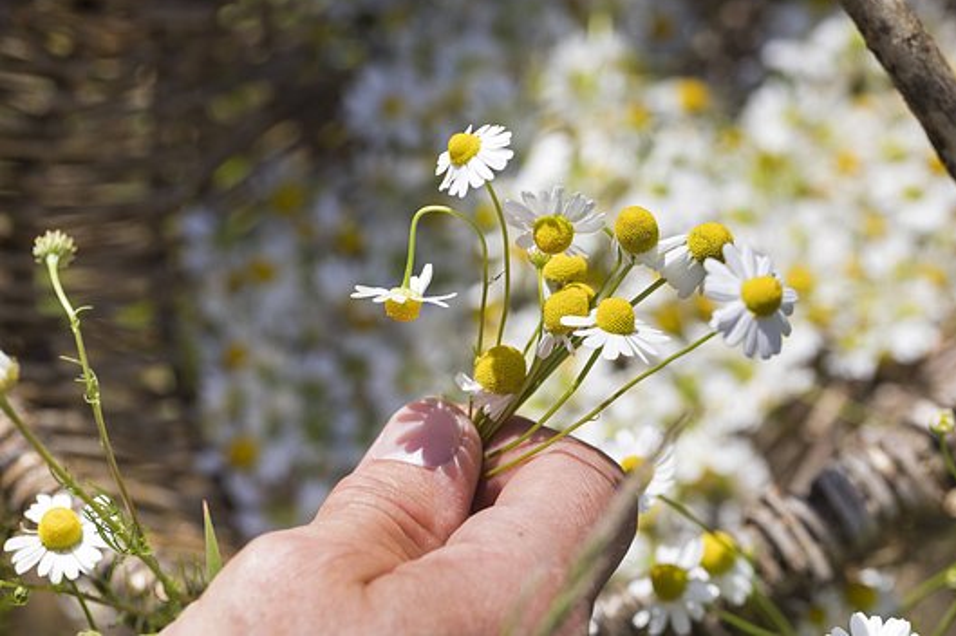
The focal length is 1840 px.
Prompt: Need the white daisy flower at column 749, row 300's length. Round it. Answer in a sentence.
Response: It comes to about 2 centimetres.

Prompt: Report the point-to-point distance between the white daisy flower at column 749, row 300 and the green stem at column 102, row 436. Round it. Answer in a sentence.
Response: It comes to 13 centimetres.

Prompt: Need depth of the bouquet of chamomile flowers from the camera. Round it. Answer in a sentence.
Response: The bouquet of chamomile flowers sits about 36 centimetres away.

